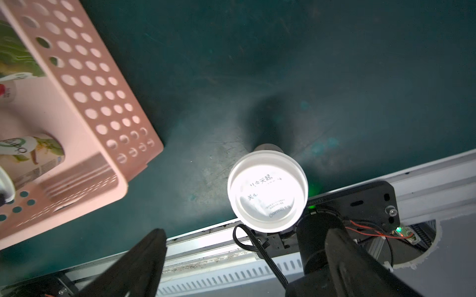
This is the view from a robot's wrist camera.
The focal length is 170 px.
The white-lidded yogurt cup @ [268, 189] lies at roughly 14 centimeters from the camera.
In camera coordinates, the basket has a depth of 14 centimeters.
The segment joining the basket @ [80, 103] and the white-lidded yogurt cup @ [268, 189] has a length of 17 centimeters.
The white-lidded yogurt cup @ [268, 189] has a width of 7 centimeters.
